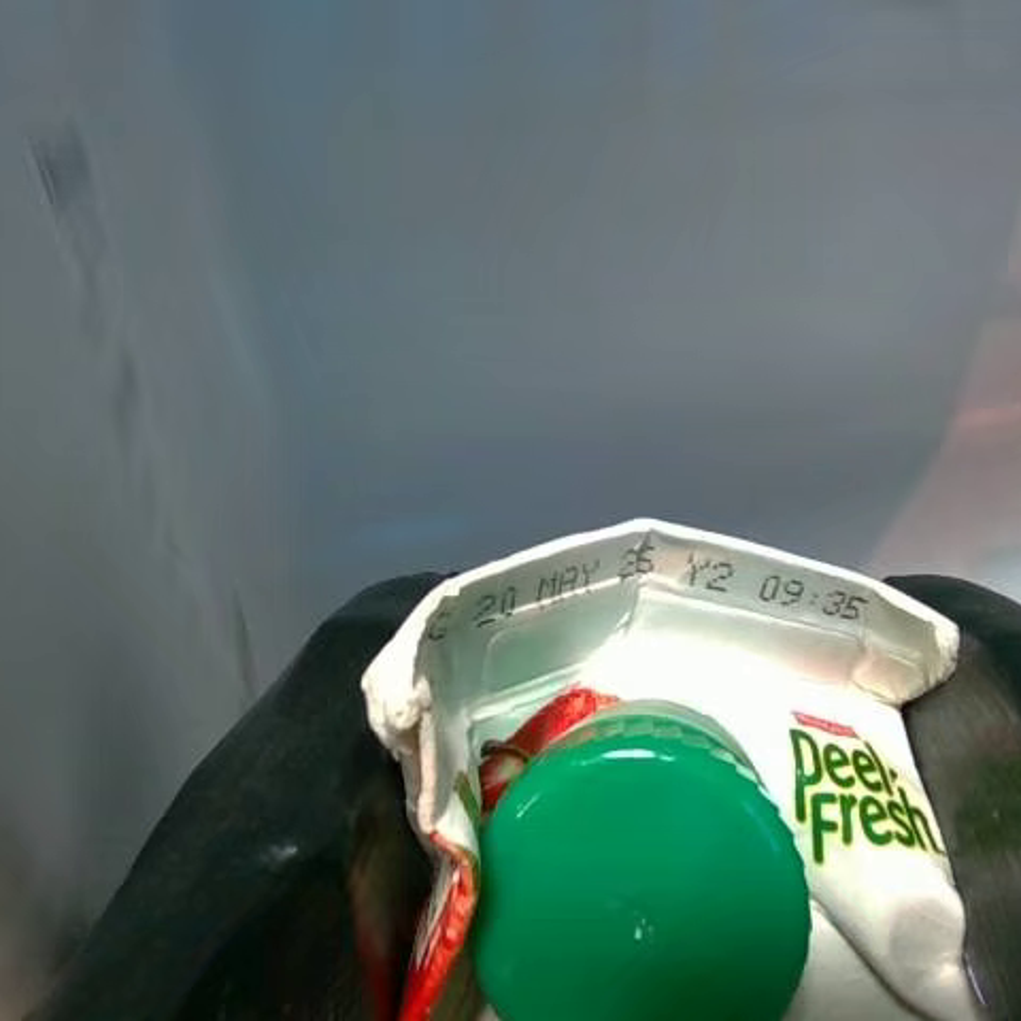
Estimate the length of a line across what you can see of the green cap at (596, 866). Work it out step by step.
Physical size ≈ 2.4 cm
Opposite edges: (481, 866), (802, 866)
Size in the image = 802 − 481 = 321 px
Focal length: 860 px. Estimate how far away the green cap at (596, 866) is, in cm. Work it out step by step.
Depth = focal length × physical size ÷ size in the image = 860 × 2.4 ÷ 321 = 6.4 cm
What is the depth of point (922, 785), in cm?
8.0
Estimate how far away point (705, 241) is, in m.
0.266
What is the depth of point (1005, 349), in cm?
34.0
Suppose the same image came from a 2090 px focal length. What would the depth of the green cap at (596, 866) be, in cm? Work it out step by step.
Depth = focal length × physical size ÷ size in the image = 2090 × 2.4 ÷ 321 = 15.6 cm
